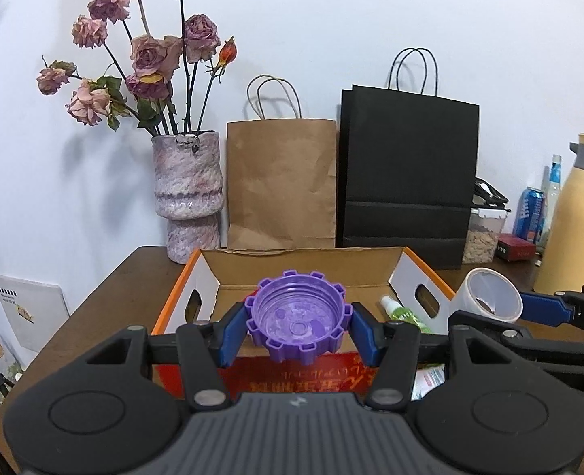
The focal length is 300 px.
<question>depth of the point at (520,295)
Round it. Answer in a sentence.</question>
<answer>Seen from the camera, the point at (520,295) lies at a depth of 15 cm.</answer>
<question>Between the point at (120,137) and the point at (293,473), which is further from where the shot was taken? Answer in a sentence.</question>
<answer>Seen from the camera, of the point at (293,473) and the point at (120,137) the further one is the point at (120,137).</answer>
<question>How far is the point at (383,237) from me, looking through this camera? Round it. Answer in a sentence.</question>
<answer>From the lens, the point at (383,237) is about 52 cm away.</answer>
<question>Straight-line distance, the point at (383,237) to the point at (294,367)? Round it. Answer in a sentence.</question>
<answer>The segment joining the point at (383,237) and the point at (294,367) has a length of 34 cm.</answer>
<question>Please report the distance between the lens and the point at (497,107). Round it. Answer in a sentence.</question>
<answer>The point at (497,107) lies at roughly 54 cm from the camera.</answer>
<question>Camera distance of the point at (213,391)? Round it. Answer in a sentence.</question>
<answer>Relative to the camera, the point at (213,391) sits at a depth of 6 cm.</answer>
